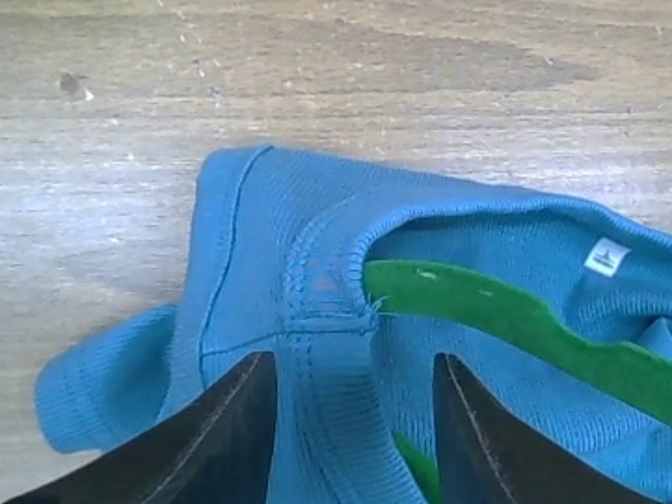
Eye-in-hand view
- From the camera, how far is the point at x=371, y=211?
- 17.7 cm
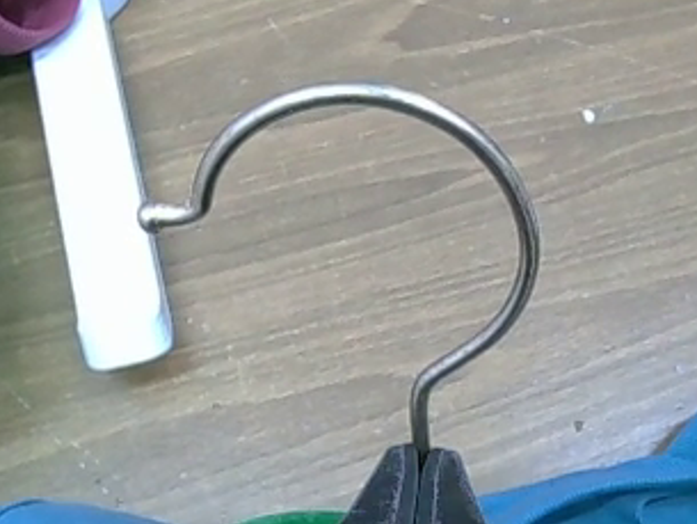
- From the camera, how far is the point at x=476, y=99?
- 38.1 cm
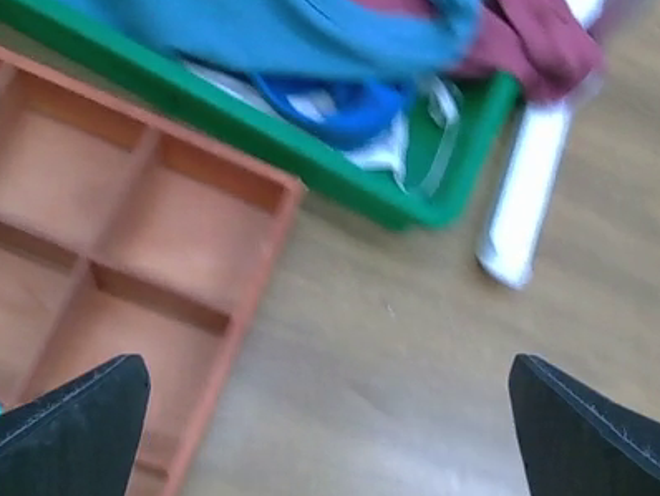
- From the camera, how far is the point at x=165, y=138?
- 38.1 cm
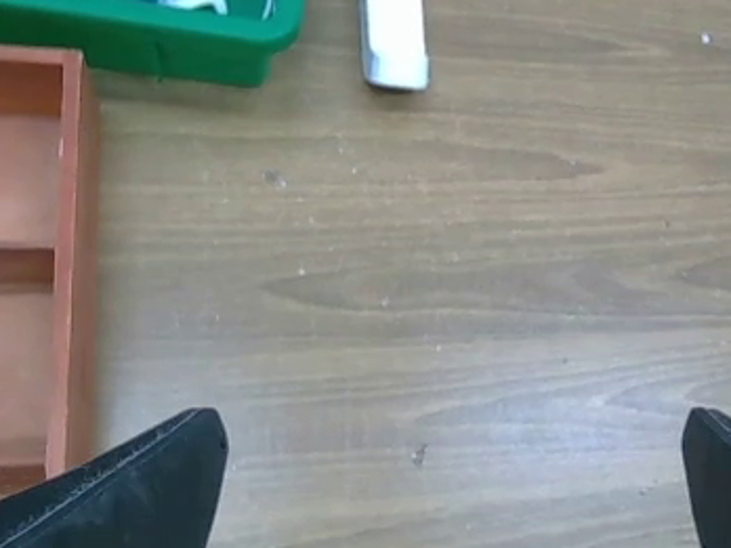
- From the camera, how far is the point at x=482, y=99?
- 45.4 cm
